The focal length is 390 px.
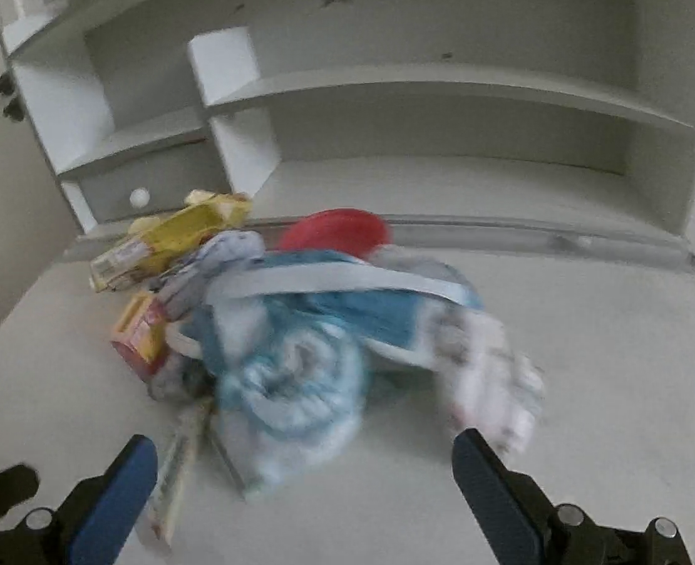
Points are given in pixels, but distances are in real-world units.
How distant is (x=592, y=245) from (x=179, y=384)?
346 mm

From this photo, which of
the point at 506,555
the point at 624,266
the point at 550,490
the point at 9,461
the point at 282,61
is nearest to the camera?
the point at 506,555

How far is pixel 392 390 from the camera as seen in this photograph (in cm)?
19.4

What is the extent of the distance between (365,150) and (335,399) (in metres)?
0.383

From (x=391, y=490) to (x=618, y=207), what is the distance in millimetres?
388

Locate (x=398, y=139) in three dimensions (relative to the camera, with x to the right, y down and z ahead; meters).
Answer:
(0.066, -0.180, 0.458)

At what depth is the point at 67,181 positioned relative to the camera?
0.403m

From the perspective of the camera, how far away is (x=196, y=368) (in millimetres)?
199

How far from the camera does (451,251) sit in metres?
0.305

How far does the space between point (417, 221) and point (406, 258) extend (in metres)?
0.106

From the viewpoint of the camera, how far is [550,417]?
181 mm

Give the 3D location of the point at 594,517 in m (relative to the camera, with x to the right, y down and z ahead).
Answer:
(0.126, 0.107, 0.132)

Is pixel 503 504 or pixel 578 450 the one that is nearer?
pixel 503 504

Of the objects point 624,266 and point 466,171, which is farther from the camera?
point 466,171

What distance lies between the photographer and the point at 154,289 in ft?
0.918

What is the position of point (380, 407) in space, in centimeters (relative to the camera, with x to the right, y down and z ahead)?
(1.8, 6.4, 19.0)

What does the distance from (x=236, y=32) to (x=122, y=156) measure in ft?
0.636

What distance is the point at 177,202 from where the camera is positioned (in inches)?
16.47

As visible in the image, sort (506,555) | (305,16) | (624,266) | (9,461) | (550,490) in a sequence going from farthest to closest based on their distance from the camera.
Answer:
(305,16) → (624,266) → (9,461) → (550,490) → (506,555)

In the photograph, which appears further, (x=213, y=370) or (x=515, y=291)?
(x=515, y=291)

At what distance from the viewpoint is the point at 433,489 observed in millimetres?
161

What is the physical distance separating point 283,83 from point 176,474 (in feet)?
1.155

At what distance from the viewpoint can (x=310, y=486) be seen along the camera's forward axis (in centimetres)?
16.8
